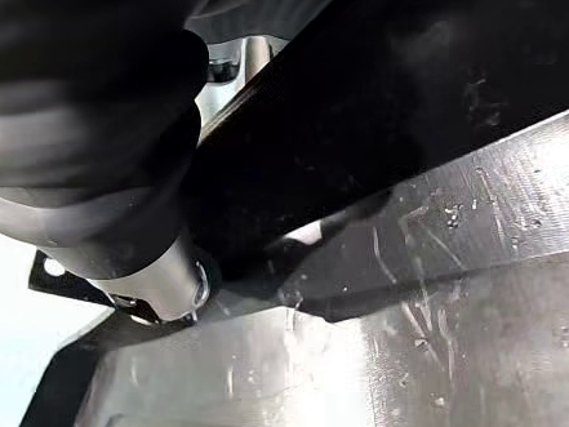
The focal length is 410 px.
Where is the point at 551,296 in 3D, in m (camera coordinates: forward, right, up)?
(0.074, 0.047, -0.015)

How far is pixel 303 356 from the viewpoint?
0.115 meters

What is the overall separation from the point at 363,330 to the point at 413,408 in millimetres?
20

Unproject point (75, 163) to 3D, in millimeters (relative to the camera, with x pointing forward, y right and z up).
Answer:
(60, -31, 8)

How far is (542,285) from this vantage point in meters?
0.076

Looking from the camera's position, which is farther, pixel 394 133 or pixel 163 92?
pixel 394 133

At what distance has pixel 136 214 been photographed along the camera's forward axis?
0.249 feet

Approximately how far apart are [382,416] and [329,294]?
32mm

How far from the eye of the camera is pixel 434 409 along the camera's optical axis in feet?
0.284

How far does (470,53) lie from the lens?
80 mm

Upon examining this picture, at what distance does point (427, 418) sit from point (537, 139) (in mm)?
60

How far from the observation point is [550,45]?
0.076m

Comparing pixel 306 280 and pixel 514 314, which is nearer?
pixel 514 314

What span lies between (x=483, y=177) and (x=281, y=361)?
7.5cm

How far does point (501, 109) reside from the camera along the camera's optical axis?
84 millimetres

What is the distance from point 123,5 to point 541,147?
0.074 metres

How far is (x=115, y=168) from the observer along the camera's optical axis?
6.6cm

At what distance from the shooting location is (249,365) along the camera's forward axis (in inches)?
5.14

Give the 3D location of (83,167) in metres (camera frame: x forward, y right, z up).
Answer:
(0.062, -0.031, 0.007)

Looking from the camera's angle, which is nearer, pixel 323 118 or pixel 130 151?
pixel 130 151
